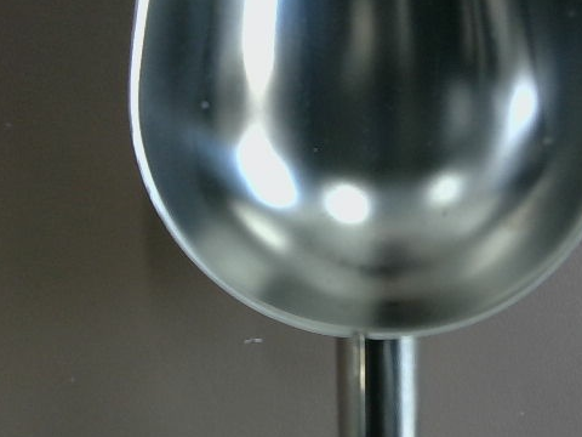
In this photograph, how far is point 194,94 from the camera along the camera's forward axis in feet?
0.426

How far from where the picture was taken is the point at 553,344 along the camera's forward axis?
0.185 m

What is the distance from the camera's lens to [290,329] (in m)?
0.182

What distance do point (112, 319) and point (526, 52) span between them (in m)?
0.142

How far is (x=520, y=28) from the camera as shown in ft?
0.425

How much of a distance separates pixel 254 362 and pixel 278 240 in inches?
2.83

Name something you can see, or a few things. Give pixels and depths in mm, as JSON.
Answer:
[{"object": "scoop", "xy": [378, 130], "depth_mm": 132}]

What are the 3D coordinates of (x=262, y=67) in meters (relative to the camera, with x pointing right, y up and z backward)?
(-0.007, 0.035, -0.132)

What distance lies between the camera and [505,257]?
12.8cm

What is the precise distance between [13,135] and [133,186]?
1.44 inches

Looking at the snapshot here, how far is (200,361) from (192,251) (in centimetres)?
7.4

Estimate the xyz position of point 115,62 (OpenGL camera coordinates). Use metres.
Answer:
(-0.050, 0.045, -0.166)

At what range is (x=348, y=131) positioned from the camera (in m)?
0.132

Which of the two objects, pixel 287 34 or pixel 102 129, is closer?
pixel 287 34

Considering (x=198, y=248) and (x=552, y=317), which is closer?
(x=198, y=248)

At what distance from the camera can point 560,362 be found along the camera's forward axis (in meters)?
0.187

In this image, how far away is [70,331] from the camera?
0.596 ft

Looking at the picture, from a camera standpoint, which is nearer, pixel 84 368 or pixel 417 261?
pixel 417 261
